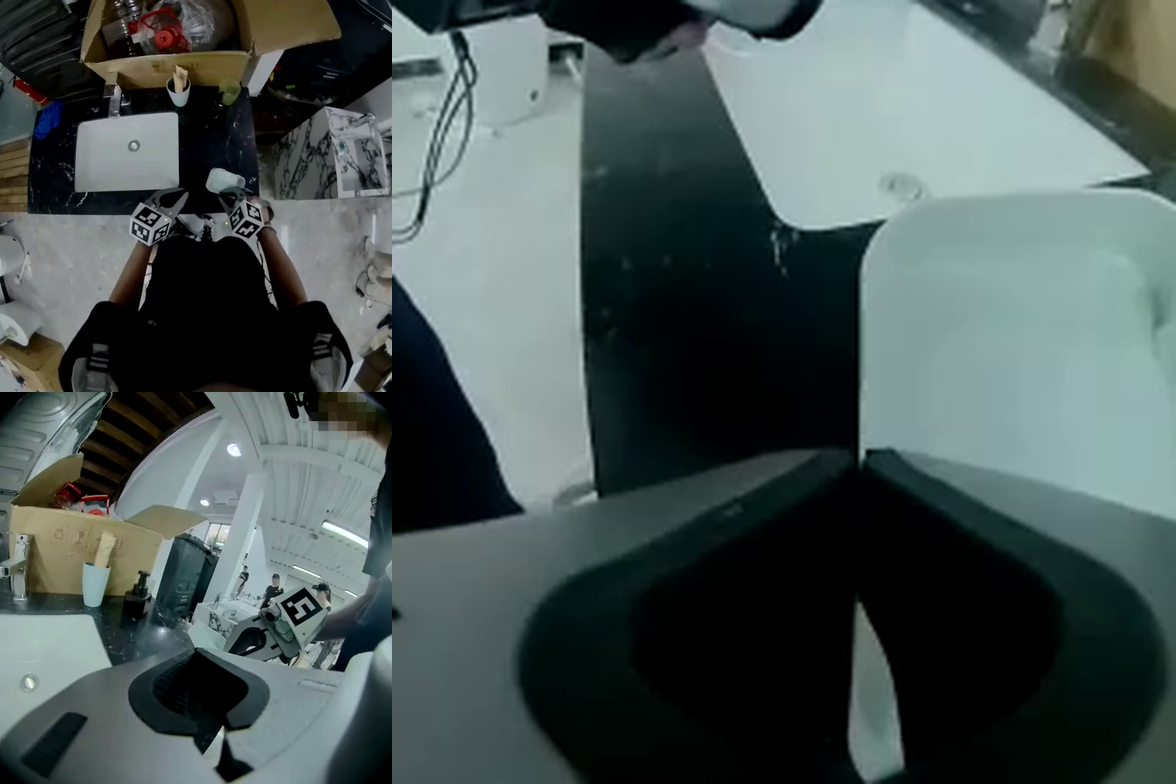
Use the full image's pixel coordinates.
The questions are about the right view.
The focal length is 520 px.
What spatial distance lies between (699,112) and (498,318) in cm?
116.2

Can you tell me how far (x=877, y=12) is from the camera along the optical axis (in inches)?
18.08

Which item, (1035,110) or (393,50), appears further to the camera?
(393,50)

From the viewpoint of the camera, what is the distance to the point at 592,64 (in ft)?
1.04

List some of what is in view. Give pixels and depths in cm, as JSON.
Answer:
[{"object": "soap dish", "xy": [1048, 343], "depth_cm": 11.5}]

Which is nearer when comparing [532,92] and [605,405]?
[605,405]

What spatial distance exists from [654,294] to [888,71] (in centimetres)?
30.3

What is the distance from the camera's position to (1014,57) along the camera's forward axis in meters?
0.40

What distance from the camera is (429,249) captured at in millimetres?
1368

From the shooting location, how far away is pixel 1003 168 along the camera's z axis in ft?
0.94

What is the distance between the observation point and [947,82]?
0.37 m

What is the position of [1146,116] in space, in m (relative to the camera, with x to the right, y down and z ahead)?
(0.312, -0.216, 0.340)

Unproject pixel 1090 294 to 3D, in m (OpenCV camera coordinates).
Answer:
(0.072, -0.019, 0.111)

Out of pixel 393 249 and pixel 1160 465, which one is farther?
pixel 393 249

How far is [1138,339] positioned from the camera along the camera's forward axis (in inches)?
4.47

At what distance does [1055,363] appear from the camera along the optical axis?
0.383ft

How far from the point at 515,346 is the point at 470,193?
2.206ft

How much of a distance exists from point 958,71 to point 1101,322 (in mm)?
379
